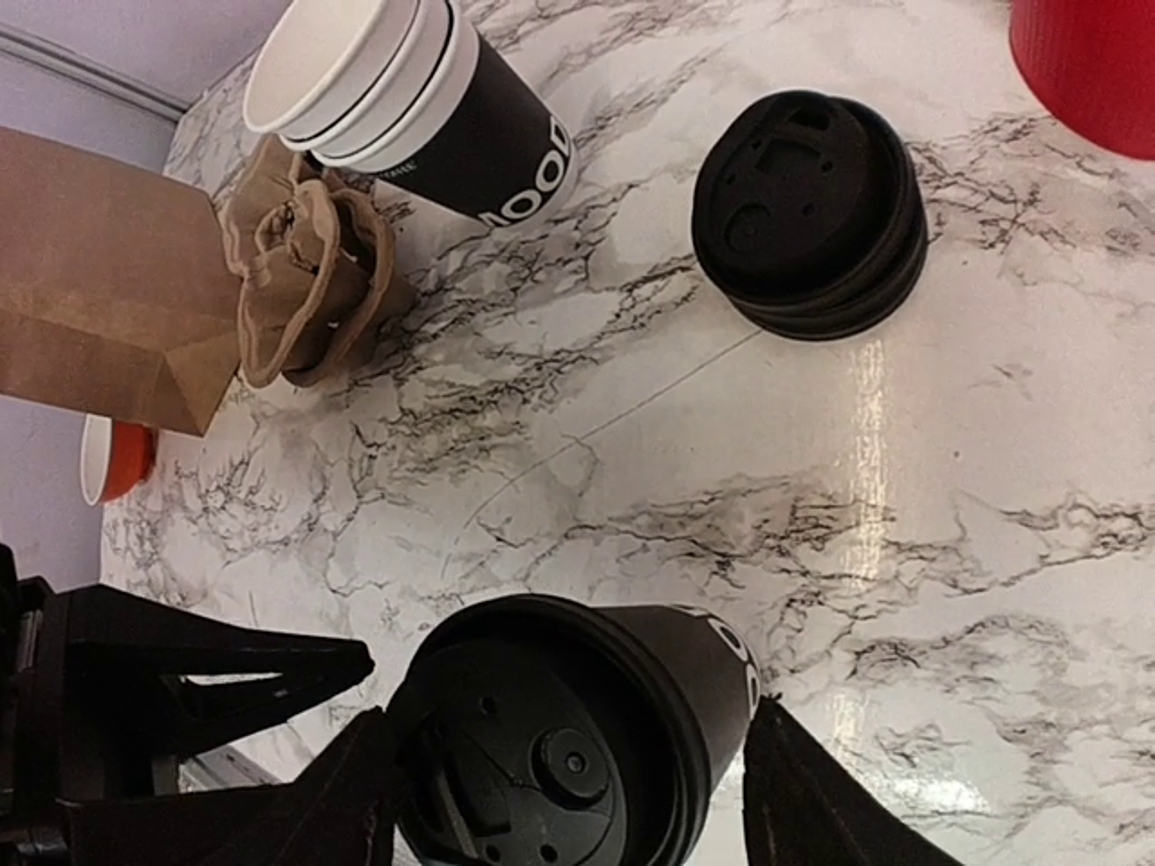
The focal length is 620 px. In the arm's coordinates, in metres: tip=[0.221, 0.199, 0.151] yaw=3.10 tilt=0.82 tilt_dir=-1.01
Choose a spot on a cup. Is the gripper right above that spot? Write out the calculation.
Cup: at (574, 731)
Spot straight below the gripper: (647, 700)
Offset right in the picture ≈ -0.013 m
Offset up in the picture ≈ -0.006 m
Picture right, in the arm's axes = (cos(yaw), sin(yaw)) = (cos(3.10), sin(3.10)) = (-0.999, 0.042)
Picture up, in the arm's axes = (-sin(yaw), cos(yaw)) = (-0.042, -0.999)
Move = offset right × picture right + offset up × picture up = -0.013 × (-0.999, 0.042) + (-0.006) × (-0.042, -0.999) = (0.013, 0.005) m
New position = tip + move = (0.221, 0.199) + (0.013, 0.005) = (0.234, 0.204) m
Length of the move = √(0.013² + 0.005²) = 0.014 m
Lined up (within 0.02 m)? 0.014 < 0.02, so yes
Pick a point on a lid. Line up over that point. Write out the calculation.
Lid: at (807, 202)
Spot straight below the gripper: (647, 700)
Offset right in the picture ≈ 0.034 m
Offset up in the picture ≈ 0.140 m
Picture right, in the arm's axes = (cos(yaw), sin(yaw)) = (cos(3.10), sin(3.10)) = (-0.999, 0.042)
Picture up, in the arm's axes = (-sin(yaw), cos(yaw)) = (-0.042, -0.999)
Move = offset right × picture right + offset up × picture up = 0.034 × (-0.999, 0.042) + 0.140 × (-0.042, -0.999) = (-0.040, -0.138) m
New position = tip + move = (0.221, 0.199) + (-0.040, -0.138) = (0.181, 0.061) m
Length of the move = √((-0.040)² + (-0.138)²) = 0.144 m
Lined up already (within 0.02 m)? 0.144 ≥ 0.02, so no
